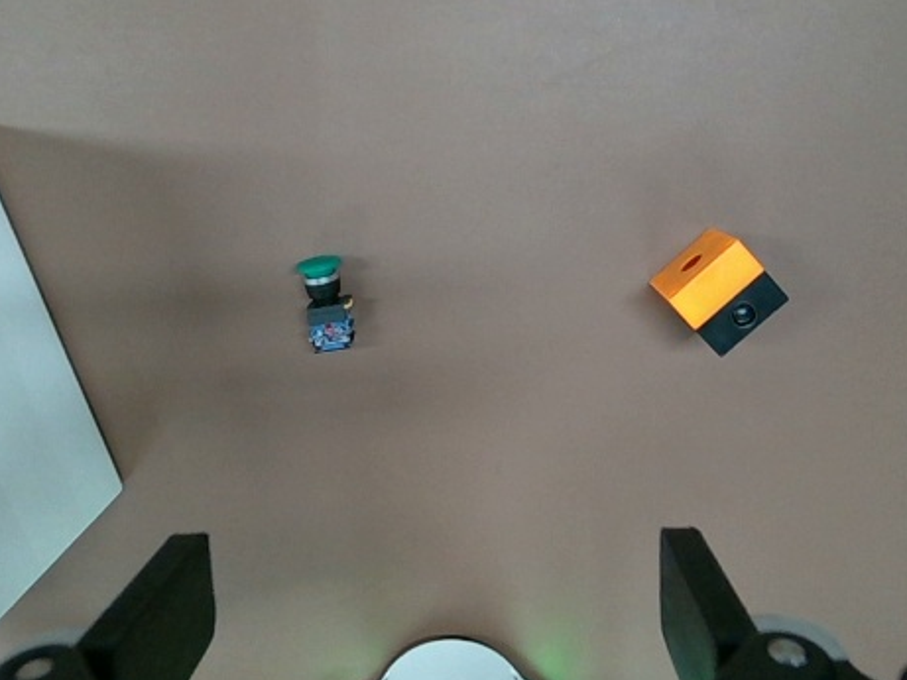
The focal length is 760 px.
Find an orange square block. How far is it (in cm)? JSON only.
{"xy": [715, 264], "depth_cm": 59.3}
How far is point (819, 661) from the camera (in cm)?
10.2
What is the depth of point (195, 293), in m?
0.67
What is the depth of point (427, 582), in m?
0.72
